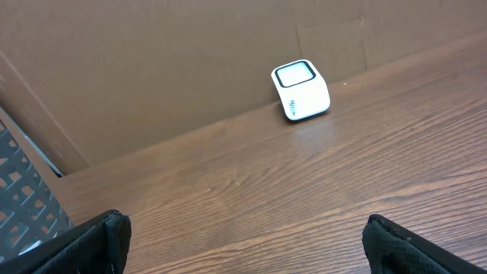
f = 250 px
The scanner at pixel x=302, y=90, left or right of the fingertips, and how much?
Right: 110mm.
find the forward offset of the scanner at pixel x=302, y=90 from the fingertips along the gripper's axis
About 394mm.
